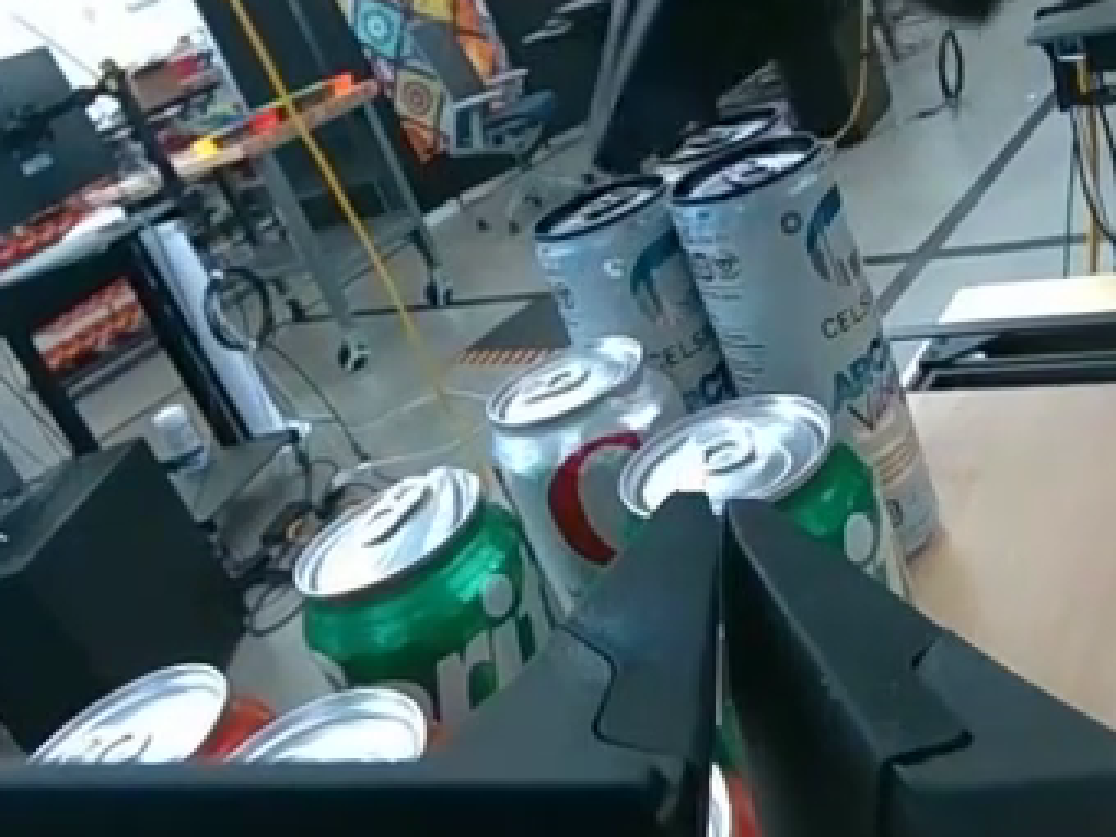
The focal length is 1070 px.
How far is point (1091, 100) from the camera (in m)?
1.12
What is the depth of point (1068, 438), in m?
0.42
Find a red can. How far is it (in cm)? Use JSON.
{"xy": [169, 720], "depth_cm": 24.4}
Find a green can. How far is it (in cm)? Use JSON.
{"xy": [418, 572], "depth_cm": 27.0}
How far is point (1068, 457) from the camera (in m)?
0.41
